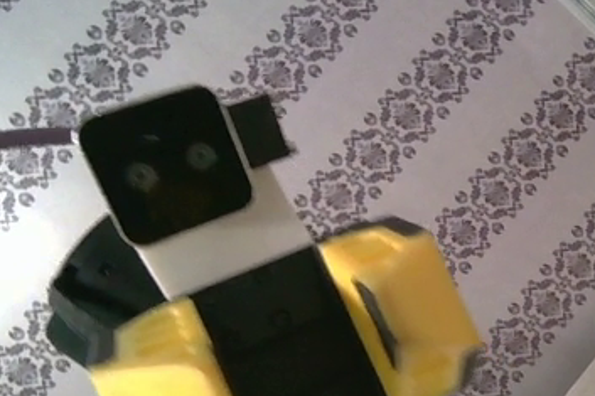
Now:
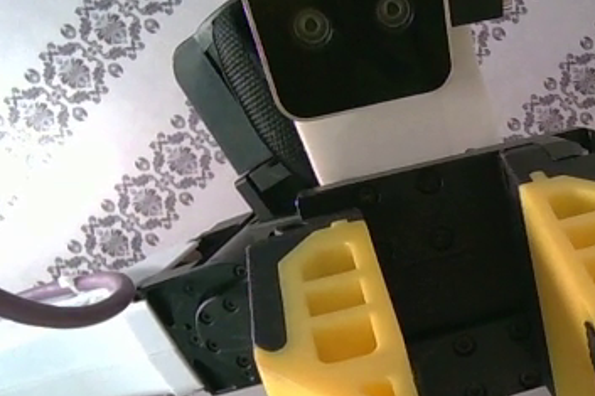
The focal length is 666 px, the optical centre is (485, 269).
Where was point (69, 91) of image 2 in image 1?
[16, 178]
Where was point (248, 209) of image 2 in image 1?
hidden
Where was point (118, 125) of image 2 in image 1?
[66, 208]
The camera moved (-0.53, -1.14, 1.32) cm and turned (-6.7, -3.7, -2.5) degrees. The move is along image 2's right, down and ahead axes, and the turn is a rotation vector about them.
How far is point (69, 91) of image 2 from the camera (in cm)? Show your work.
Same point in image 1: (16, 178)
Lens distortion: too large to triangulate
Depth by eye ≈ 68.4 cm
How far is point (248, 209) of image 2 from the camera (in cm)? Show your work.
Same point in image 1: hidden, so can't triangulate
Depth by eye ≈ 72.9 cm
